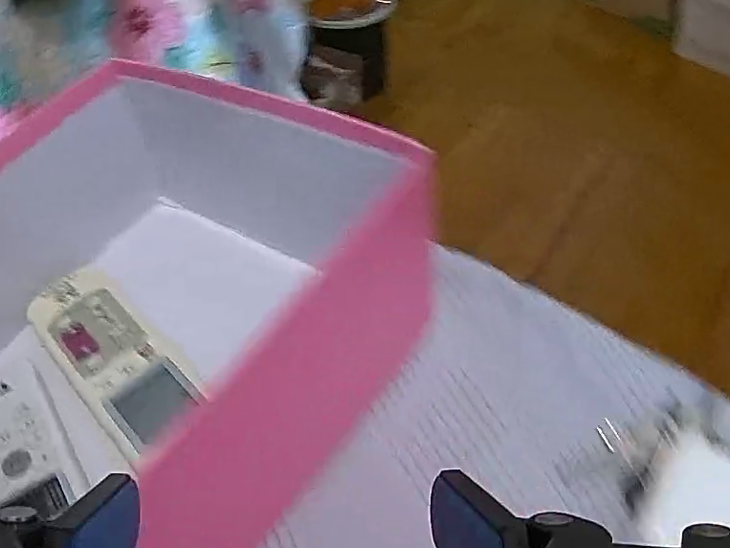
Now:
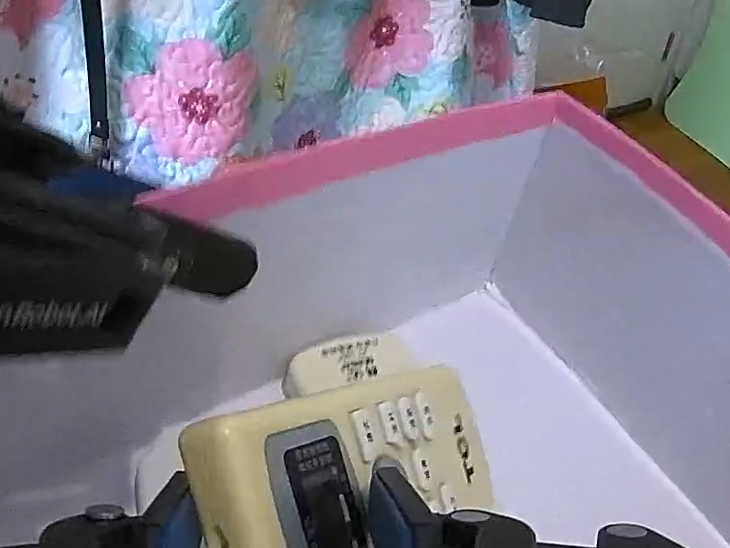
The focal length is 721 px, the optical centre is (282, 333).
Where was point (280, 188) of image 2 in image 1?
out of view
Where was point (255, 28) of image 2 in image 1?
[22, 76]
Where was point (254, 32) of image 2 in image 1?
[21, 80]
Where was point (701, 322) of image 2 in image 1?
[256, 153]
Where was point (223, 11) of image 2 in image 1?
out of view
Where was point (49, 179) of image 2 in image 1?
out of view
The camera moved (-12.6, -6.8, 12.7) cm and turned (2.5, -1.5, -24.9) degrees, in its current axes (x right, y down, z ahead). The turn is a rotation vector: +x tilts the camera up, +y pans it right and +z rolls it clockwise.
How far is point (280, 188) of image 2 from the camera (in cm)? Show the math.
Same point in image 1: out of view, so can't triangulate
Depth by eye ~ 21.7 cm
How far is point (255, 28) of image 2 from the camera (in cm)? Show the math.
Same point in image 1: (22, 76)
Lens distortion: too large to triangulate
Depth by eye ~ 76.7 cm
